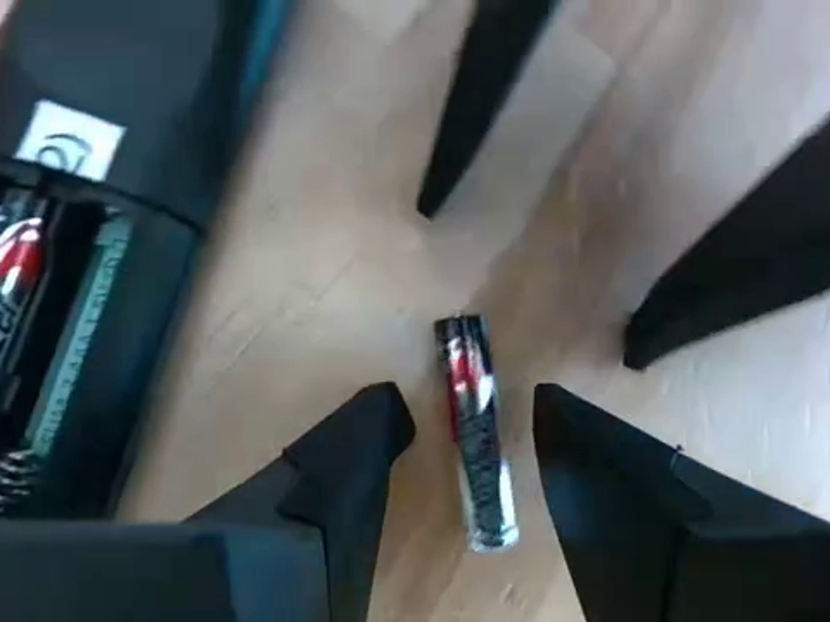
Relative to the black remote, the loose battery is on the right in the image.
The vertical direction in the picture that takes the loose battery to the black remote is up.
